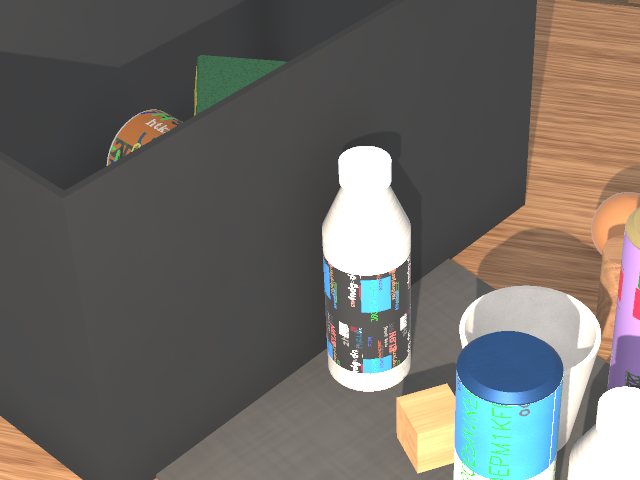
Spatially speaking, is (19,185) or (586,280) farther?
(586,280)

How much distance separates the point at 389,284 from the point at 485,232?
18.9cm

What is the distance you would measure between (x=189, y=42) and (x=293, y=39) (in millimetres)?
85

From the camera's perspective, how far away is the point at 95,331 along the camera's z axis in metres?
0.79

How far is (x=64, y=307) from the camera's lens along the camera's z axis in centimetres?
79.3

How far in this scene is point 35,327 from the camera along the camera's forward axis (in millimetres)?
831

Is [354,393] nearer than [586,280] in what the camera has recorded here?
Yes

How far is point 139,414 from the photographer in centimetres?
85.0

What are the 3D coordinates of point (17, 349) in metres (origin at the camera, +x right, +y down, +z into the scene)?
(-0.172, 0.062, 0.863)

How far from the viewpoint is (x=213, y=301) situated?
0.86 metres

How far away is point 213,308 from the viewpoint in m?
0.86

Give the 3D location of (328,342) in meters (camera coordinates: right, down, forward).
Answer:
(0.005, 0.063, 0.934)

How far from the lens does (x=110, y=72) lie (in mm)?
1087

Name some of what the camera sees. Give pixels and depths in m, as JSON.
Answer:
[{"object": "block", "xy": [427, 427], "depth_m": 0.863}]

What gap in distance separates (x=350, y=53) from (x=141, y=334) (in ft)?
0.64

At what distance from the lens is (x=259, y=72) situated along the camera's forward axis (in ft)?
3.40

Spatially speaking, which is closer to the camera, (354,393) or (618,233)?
(354,393)

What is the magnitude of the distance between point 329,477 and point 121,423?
0.415 feet
